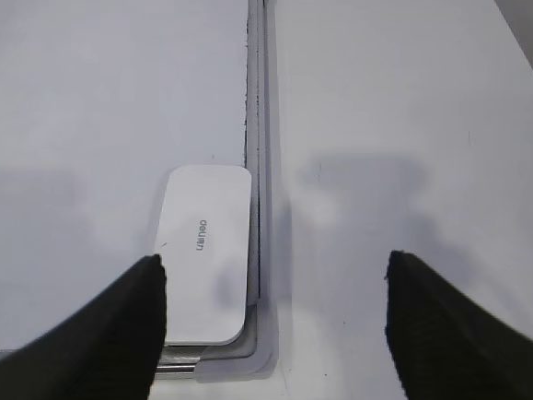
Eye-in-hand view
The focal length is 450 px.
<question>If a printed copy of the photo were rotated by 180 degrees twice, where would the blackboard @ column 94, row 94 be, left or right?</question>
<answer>Left</answer>
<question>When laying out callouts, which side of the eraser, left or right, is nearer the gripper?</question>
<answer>Right</answer>
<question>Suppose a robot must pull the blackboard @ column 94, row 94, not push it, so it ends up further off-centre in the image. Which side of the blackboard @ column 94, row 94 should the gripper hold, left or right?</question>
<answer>Left</answer>
